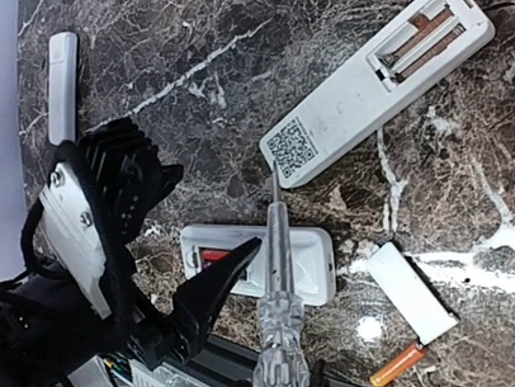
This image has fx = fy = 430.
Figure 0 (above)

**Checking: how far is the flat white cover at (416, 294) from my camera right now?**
The flat white cover at (416, 294) sits about 8.9 inches away.

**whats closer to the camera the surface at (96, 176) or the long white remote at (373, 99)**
Closer: the surface at (96, 176)

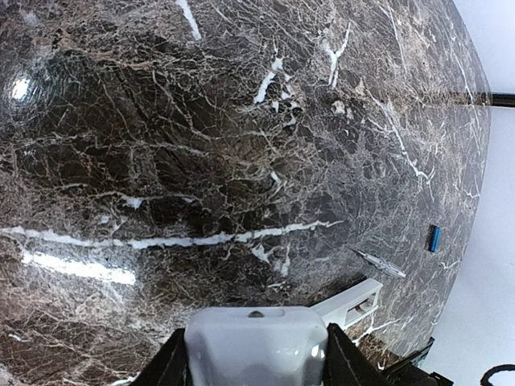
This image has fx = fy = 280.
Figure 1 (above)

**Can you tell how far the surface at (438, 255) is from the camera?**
Its depth is about 16.1 inches.

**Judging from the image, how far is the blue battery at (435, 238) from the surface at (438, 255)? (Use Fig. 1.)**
Roughly 3.0 inches.

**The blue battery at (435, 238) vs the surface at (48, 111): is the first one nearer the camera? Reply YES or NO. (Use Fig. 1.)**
NO

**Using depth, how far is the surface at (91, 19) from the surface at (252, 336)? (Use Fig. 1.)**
About 6.5 inches.

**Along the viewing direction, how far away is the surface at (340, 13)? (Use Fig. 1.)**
About 7.7 inches.

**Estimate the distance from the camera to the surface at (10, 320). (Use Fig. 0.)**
7.6 inches.

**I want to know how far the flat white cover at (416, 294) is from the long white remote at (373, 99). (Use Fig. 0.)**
~4.3 inches

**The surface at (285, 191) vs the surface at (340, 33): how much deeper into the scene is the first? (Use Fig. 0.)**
Just about 1.8 inches.

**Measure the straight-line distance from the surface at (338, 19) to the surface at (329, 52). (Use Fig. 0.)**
It comes to 0.8 inches.

